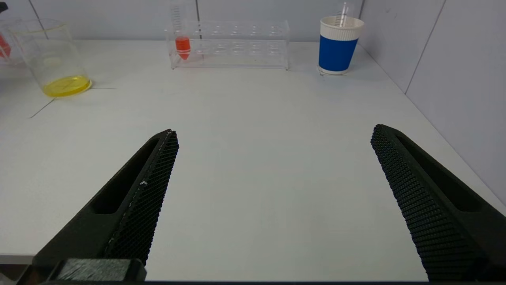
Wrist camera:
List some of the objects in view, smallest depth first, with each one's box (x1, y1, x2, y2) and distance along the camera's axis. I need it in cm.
- clear plastic cup: [9, 19, 91, 97], 38.3 cm
- blue paper cup: [319, 16, 364, 75], 45.7 cm
- clear plastic tube: [169, 0, 191, 60], 50.5 cm
- clear test tube rack: [166, 0, 289, 70], 59.2 cm

